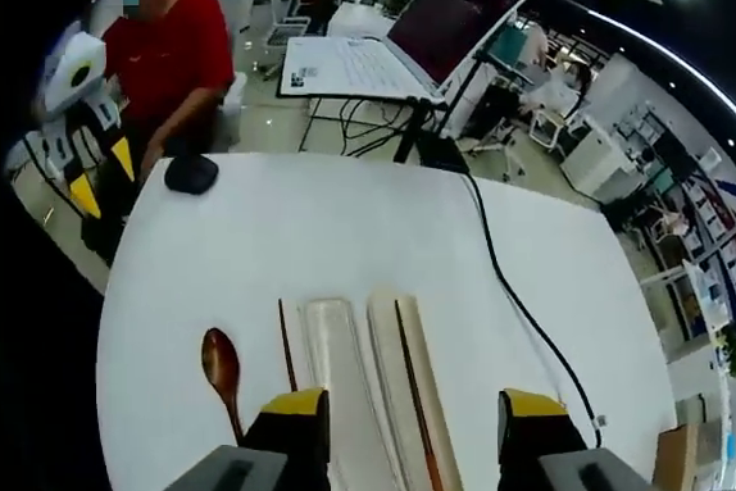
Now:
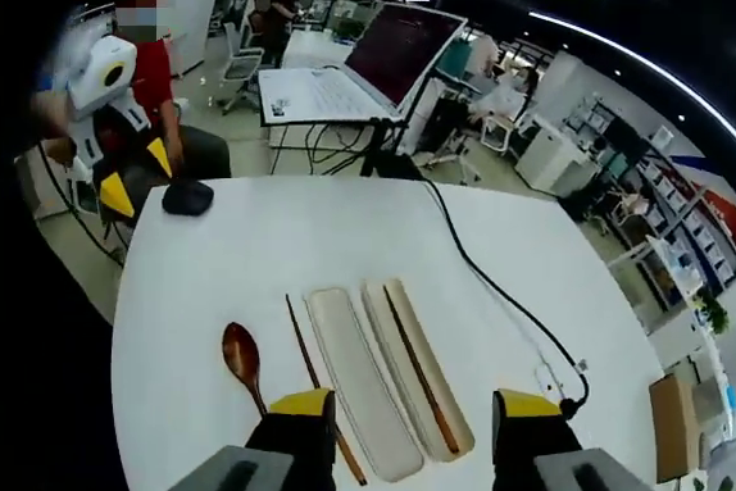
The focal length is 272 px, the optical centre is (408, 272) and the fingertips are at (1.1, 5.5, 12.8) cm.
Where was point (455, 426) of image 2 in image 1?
[446, 472]
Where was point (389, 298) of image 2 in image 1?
[399, 317]
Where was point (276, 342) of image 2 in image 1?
[260, 355]
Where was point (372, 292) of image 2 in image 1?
[379, 309]
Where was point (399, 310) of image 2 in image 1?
[408, 333]
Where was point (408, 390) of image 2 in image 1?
[401, 427]
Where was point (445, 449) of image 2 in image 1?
out of view
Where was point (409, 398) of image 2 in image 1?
[401, 436]
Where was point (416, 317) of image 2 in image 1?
[425, 343]
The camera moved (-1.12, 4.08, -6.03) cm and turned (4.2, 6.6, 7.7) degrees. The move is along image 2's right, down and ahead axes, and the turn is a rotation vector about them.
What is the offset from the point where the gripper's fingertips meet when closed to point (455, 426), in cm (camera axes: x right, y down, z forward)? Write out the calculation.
Match in image 1: (446, 472)
Lens distortion: too large to triangulate
Estimated depth ≈ 26.1 cm
Right of the camera ≈ 5.2 cm
Down from the camera ≈ 16.9 cm
From the fingertips = (right, down, depth) - fingertips = (5.2, 16.9, 26.1) - (1.1, 5.5, 12.8) = (4.1, 11.4, 13.3) cm
Would the fingertips close on that exact spot? no
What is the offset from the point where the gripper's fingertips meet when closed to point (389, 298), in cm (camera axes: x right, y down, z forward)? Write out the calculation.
Match in image 1: (399, 317)
Lens distortion: small
Without the rotation = (399, 317) rotated by (-4.2, -6.6, -7.7) degrees = (375, 341)
Parallax in y = 341 - 298 = 43 px
Pixels from centre = 341 - 272 = 69 px
Depth = (focal length × move down - pixels from centre × move ahead) / parallax = (272 × 4.08 - 69 × (-6.03)) / 43 = (1109.76 - (-416.07)) / 43 = 1525.83 / 43 = 35.5 cm
Right of the camera = (x - centre x) × depth / focal length = (389 - 408) × 35.5 / 272 = -2.5 cm
Down from the camera = (y - centre y) × depth / focal length = (298 - 272) × 35.5 / 272 = 3.4 cm
From the fingertips = (right, down, depth) - fingertips = (-2.5, 3.4, 35.5) - (1.1, 5.5, 12.8) = (-3.6, -2.1, 22.7) cm
Would the fingertips close on that exact spot? no
